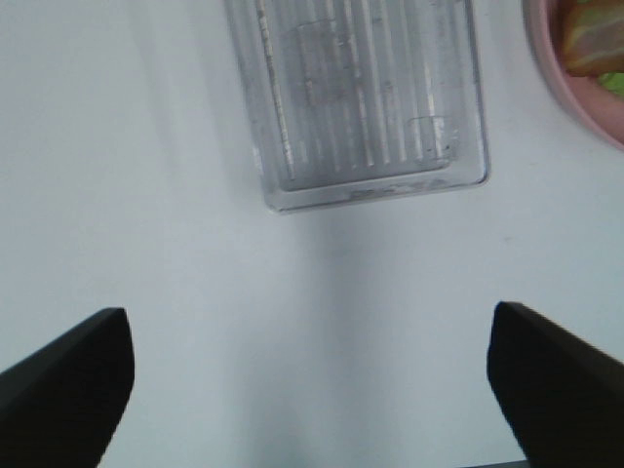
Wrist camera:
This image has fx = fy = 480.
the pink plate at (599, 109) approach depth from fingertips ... 20.7cm
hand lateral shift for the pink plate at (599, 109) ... 18.6cm to the right
